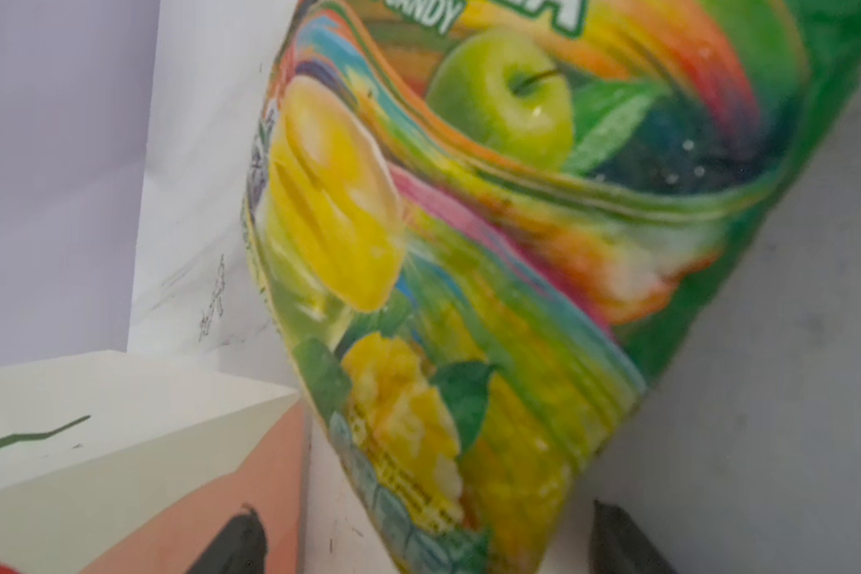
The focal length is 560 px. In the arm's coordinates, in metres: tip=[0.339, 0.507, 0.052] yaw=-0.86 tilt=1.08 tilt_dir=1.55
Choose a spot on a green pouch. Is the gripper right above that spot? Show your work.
Green pouch: at (496, 186)
Going straight down, the gripper lands at: (415, 537)
Error right in the image ≈ 0.026 m
Error up in the image ≈ 0.052 m
Image right, in the arm's axes = (cos(yaw), sin(yaw)) = (cos(-0.86), sin(-0.86)) = (0.652, -0.758)
Image up, in the arm's axes = (-sin(yaw), cos(yaw)) = (0.758, 0.652)
Move = error right × image right + error up × image up = 0.026 × (0.652, -0.758) + 0.052 × (0.758, 0.652) = (0.056, 0.014) m
Target = tip + move = (0.339, 0.507) + (0.056, 0.014) = (0.395, 0.521) m
Length of the move = √(0.056² + 0.014²) = 0.058 m
Lined up (within 0.02 m)? 0.058 ≥ 0.02, so no
